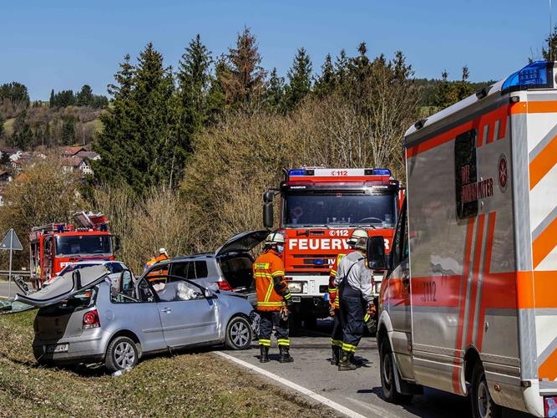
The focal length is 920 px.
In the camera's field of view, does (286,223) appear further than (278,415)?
Yes

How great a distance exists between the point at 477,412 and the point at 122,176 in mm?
55672

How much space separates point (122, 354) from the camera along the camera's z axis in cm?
1465

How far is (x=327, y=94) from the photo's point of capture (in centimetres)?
5443

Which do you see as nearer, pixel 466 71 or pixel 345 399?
pixel 345 399

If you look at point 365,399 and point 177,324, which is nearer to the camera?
point 365,399

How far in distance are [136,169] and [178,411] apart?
53159 mm

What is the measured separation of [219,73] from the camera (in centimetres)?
6720

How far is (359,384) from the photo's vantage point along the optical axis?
39.3 ft

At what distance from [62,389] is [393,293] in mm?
5294

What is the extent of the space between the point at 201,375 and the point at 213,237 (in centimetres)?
3352

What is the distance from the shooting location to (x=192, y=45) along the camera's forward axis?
73710 mm

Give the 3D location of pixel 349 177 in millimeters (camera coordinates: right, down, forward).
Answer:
(1427, -629, 18417)

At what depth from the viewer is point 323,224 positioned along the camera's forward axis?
18.2m

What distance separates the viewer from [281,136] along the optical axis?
44.7 metres

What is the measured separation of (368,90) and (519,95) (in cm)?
3476

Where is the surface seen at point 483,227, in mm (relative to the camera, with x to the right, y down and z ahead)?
(1642, 151, 7350)

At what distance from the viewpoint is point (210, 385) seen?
11956 mm

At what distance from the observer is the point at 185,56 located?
7384 centimetres

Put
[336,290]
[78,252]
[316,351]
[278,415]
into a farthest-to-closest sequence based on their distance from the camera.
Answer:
[78,252], [316,351], [336,290], [278,415]

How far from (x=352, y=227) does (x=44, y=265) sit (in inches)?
814

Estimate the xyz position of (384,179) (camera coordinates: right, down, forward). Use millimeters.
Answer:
(2126, -594, 18368)

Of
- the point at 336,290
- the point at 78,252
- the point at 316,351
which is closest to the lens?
the point at 336,290
